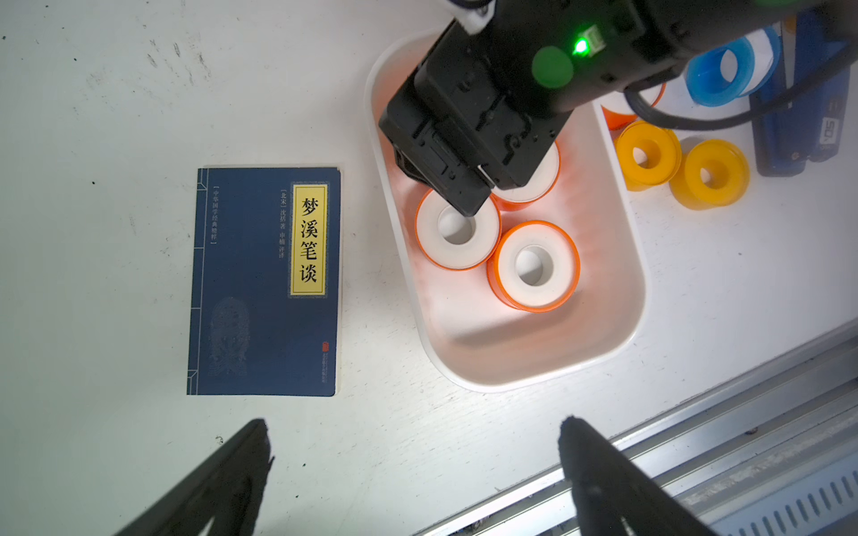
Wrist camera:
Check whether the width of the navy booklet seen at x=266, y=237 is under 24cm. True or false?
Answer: True.
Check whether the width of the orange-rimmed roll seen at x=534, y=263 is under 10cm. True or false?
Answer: True.
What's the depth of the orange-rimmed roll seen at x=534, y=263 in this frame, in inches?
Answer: Approximately 10.6in.
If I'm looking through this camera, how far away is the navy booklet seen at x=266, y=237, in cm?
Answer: Approximately 26.2cm.
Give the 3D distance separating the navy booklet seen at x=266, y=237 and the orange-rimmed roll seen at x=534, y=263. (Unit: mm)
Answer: Approximately 237mm.
